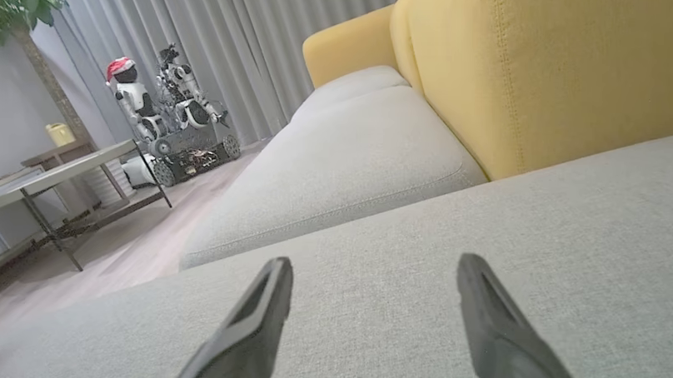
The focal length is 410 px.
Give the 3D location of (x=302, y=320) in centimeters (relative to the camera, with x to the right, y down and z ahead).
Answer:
(-2.6, 10.1, 30.8)

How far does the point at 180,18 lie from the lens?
3.761 meters

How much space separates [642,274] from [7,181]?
3106mm

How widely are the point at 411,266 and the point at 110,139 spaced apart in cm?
428.1

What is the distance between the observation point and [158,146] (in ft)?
11.295

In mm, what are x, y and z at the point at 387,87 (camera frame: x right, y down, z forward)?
(203, -392, 1649)

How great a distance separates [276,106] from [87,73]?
5.605 feet

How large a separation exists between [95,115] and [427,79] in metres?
3.580

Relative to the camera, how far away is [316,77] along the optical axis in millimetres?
3025

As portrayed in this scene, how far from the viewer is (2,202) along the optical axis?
6.595ft

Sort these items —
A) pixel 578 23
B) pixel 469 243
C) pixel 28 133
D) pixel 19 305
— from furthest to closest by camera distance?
pixel 28 133
pixel 19 305
pixel 578 23
pixel 469 243

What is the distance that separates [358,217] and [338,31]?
2.508 meters

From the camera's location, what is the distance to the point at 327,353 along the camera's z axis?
0.266 meters

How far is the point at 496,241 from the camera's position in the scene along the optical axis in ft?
1.054

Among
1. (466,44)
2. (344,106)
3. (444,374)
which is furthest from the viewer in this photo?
(344,106)

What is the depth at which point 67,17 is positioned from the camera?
3.782 meters

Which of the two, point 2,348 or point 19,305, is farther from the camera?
point 19,305

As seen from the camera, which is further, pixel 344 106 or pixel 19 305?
pixel 19 305

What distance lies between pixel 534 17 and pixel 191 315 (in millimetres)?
509

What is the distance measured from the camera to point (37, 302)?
1.854 m

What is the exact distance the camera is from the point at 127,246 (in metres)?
2.191

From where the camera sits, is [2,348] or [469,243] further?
[2,348]

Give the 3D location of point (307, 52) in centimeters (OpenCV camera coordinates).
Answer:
(-19.2, -94.0, 299.0)
